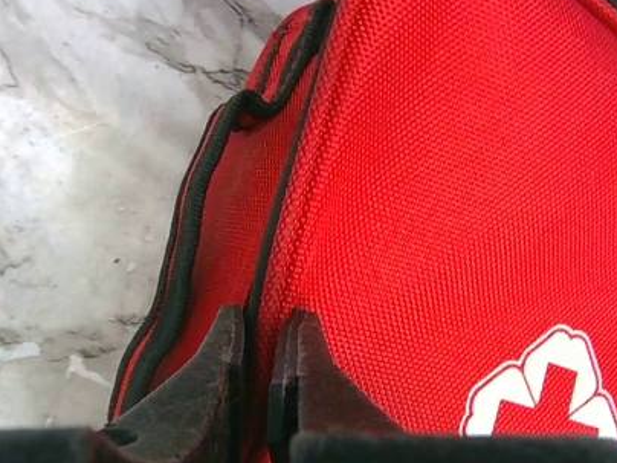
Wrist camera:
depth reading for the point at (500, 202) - 0.17 m
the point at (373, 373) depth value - 0.16 m
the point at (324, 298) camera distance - 0.15 m
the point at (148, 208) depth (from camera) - 0.24 m
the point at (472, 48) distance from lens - 0.16 m
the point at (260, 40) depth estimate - 0.25 m
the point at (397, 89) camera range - 0.15 m
